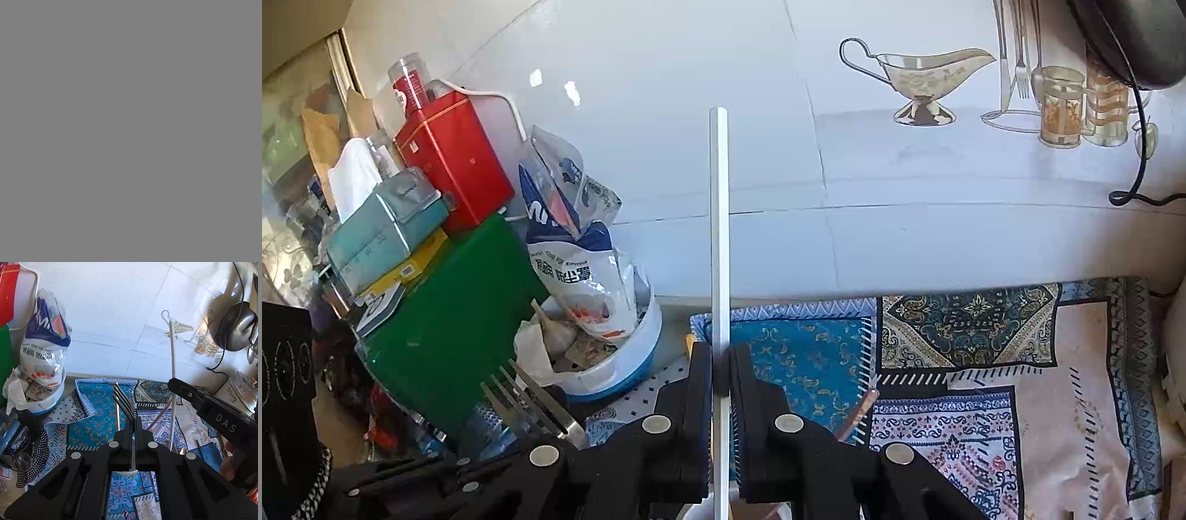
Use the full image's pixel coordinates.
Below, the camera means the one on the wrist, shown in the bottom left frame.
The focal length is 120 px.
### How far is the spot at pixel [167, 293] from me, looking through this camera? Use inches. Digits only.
9.6

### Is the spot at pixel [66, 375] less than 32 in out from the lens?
yes

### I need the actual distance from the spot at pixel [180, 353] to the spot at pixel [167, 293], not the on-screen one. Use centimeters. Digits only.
22.6

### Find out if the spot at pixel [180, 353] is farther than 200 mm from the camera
yes

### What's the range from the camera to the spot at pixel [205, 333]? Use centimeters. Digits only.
34.4

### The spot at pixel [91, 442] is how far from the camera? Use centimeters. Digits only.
31.7

